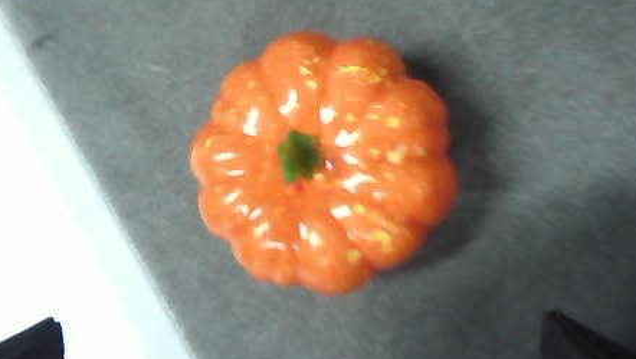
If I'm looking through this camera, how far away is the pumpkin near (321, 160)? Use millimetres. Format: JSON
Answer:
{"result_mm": 189}
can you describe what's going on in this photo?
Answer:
a shiny orange pumpkin with a small green stem is sitting on a gray surface, seen from above. there's a bright white area along the left side, and two dark gripper tips poke in at the bottom corners.
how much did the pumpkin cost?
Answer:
i can't tell its price from a photo.
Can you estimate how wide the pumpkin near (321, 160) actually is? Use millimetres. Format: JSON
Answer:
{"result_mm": 80}
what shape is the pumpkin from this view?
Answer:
it's roughly round with bumpy, ribbed edges.
